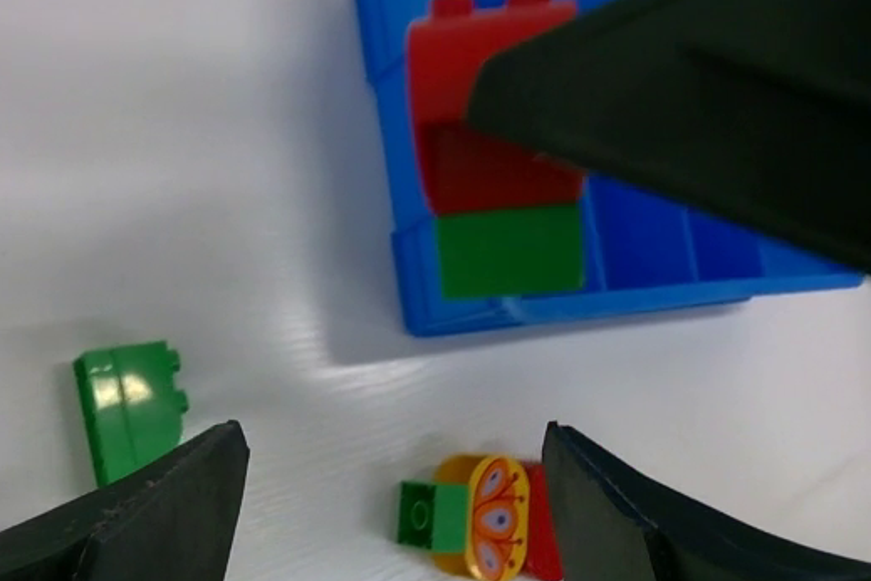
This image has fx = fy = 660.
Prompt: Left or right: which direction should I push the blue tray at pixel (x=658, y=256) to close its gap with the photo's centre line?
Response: left

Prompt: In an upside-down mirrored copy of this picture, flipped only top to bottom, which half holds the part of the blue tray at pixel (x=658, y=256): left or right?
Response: right

